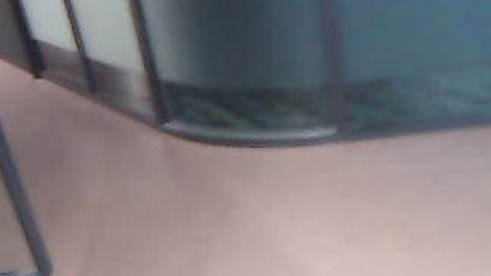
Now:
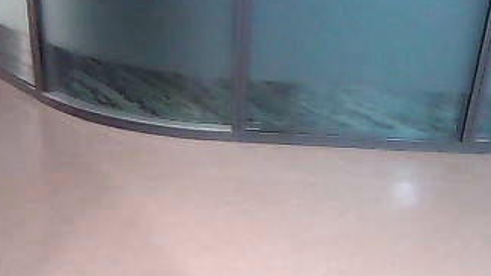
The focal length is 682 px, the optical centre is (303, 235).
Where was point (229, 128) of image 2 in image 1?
[334, 130]
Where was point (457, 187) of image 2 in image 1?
out of view
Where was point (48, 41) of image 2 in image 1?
[161, 76]
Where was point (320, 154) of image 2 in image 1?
[423, 140]
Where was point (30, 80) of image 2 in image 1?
[149, 112]
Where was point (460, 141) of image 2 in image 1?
out of view
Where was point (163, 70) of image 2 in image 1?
[265, 85]
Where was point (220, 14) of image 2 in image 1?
[311, 25]
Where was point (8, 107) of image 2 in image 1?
[135, 142]
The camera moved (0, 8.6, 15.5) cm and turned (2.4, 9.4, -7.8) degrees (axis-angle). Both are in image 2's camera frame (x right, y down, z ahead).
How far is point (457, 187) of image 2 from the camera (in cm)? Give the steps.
Match in image 1: out of view, so can't triangulate
Depth by eye ≈ 244.5 cm
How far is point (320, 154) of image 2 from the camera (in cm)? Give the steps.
Match in image 1: (423, 140)
Lens distortion: small
Without the rotation = (423, 140) rotated by (-2.4, -9.4, 7.8) degrees = (319, 180)
Disparity in y = 180 - 154 = 26 px
Pixels from centre = 180 - 235 = -55 px
Depth = (focal length × move down - pixels from centre × move ahead) / disparity = (682 × 8.6 - (-55) × 15.5) / 26 = (5865.2 - (-852.5)) / 26 = 6717.7 / 26 = 258.4 cm
